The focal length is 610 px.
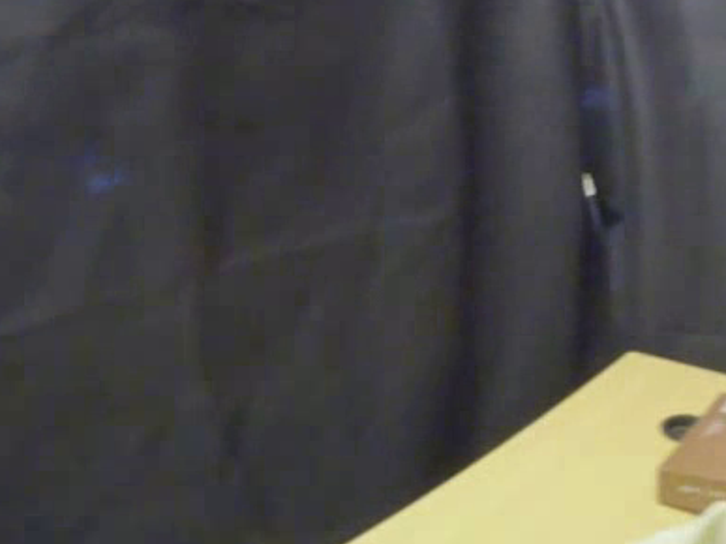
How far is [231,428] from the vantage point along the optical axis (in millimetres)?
614

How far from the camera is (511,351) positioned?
856 mm

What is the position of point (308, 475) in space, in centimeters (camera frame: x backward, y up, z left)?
(-67.4, -26.8, 6.6)

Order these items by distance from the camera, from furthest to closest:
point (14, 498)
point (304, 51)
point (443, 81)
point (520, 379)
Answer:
point (520, 379), point (443, 81), point (304, 51), point (14, 498)

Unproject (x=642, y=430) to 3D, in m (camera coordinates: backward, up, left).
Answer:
(-0.616, -0.197, -0.312)

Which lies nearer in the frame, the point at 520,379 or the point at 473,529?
the point at 473,529

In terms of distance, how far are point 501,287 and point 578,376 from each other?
239mm

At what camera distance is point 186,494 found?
587 mm

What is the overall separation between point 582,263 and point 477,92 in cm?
35.2

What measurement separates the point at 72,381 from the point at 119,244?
0.15 metres

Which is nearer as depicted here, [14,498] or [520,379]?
[14,498]

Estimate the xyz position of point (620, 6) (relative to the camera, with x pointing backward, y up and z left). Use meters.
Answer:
(-0.842, 0.501, -0.395)

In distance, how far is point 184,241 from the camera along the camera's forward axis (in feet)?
1.87

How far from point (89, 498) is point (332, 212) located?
1.399ft

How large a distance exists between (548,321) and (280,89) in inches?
20.65

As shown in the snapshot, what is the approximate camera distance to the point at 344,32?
654 mm

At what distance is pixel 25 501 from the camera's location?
48.7cm

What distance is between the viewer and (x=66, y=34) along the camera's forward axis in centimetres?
47.5

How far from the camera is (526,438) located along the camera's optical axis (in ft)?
2.14

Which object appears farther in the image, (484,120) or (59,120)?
(484,120)

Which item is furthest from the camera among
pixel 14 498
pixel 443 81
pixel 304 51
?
pixel 443 81

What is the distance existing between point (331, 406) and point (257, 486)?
0.442 ft

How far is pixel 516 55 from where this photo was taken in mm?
805
